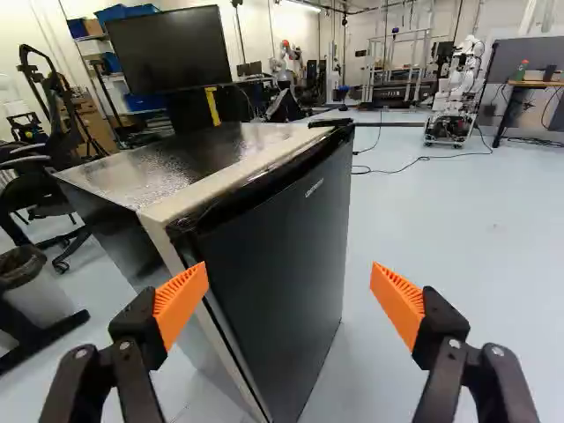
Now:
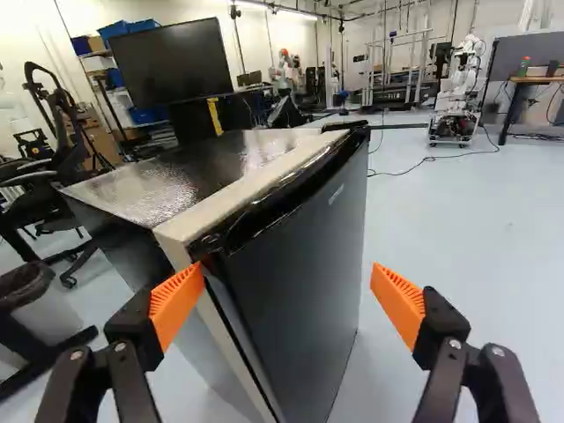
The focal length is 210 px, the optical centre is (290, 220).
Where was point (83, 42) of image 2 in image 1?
[79, 25]
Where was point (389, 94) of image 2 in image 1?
[389, 92]
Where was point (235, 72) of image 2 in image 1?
[235, 62]
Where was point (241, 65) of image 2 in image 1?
[242, 55]
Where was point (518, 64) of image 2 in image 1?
[516, 67]
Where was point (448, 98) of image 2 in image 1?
[445, 98]
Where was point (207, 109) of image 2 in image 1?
[205, 99]
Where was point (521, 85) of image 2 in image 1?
[517, 88]
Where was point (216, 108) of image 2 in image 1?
[214, 98]
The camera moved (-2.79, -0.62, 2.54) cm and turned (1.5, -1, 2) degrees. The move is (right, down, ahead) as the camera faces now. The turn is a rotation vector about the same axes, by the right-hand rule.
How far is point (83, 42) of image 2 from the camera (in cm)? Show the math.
Same point in image 1: (79, 25)
Lens distortion: too large to triangulate
Estimated depth ≈ 243.2 cm
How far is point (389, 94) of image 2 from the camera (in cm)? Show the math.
Same point in image 1: (389, 92)
Lens distortion: small
With the camera's turn undone = (389, 92) rotated by (-1.5, 1, -2) degrees = (388, 95)
Disparity in x = 388 - 389 = -1 px, too small to triangulate
Estimated depth ≈ 555.2 cm
